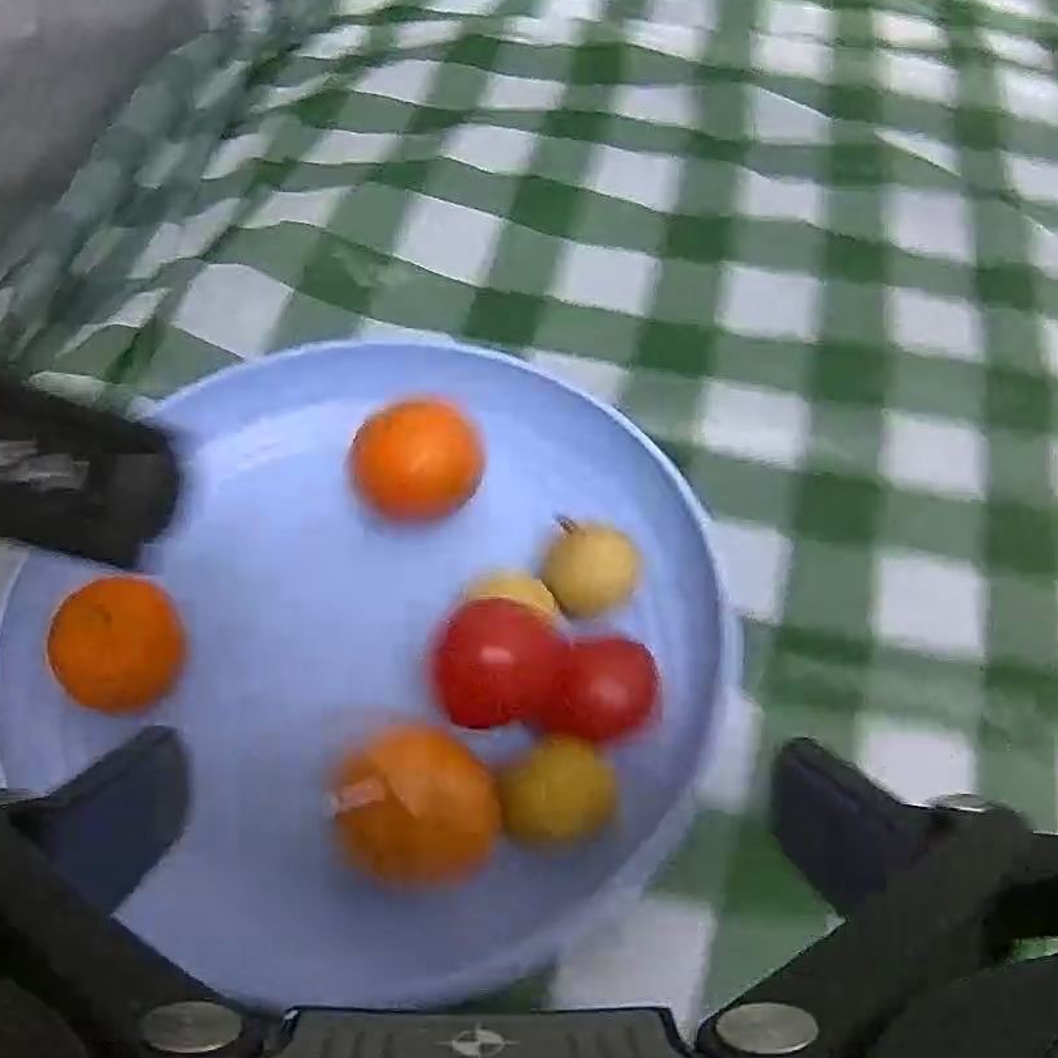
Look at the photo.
Input: After rotating the image 180 degrees, is the orange at (114, 638) on the right or left of the red tomato at (500, 655)?
Output: right
Input: Suppose the left side of the image were blacked out. Would the orange at (114, 638) be hidden?
Output: yes
